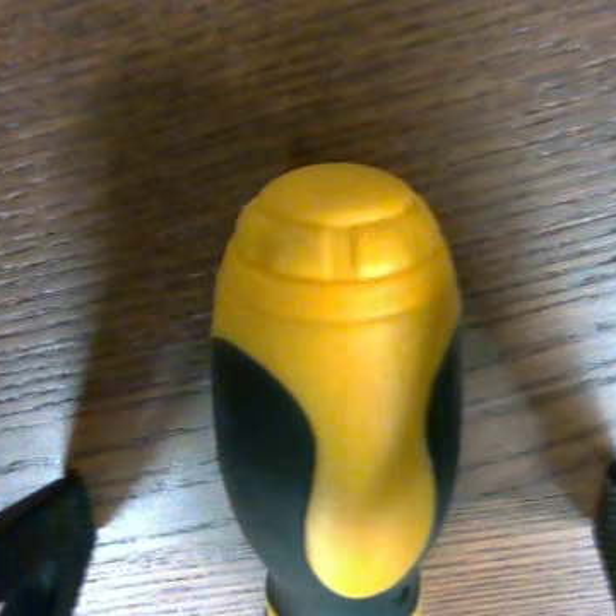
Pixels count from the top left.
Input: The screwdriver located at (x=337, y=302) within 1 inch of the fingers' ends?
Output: No
